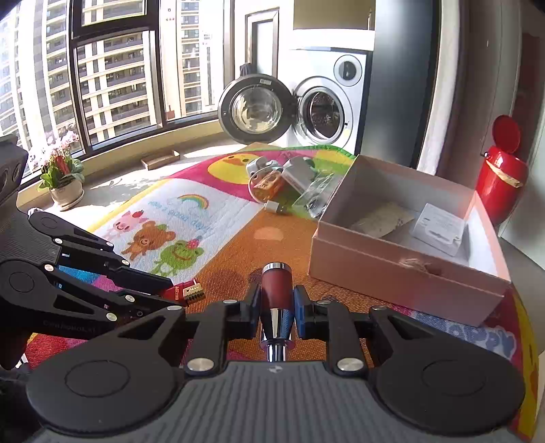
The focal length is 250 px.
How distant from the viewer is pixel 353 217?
0.324 meters

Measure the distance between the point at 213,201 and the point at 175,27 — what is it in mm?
2135

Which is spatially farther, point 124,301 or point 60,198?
point 60,198

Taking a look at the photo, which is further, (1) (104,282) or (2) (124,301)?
(1) (104,282)

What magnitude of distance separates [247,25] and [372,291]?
2249mm

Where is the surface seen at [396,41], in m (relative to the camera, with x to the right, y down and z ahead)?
(0.569, -0.893, 0.854)

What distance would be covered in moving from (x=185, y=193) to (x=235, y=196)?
0.261 ft

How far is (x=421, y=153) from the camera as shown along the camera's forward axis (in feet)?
3.448

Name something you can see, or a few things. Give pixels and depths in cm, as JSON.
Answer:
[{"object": "pink box", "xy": [405, 269], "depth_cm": 19.6}, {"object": "white adapter", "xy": [439, 228], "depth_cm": 28.1}, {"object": "maroon handle", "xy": [277, 300], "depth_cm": 11.8}]

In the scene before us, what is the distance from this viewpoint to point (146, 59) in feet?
5.076

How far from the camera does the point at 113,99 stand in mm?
1655

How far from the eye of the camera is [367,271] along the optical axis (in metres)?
0.217

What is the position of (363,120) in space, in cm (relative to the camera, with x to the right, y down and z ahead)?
(47.0, -59.1, 123.1)

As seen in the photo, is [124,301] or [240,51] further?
[240,51]

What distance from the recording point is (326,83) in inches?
50.72

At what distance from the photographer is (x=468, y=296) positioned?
0.178 metres

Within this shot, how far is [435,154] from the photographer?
3.249 feet

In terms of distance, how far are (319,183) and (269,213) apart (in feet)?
0.280
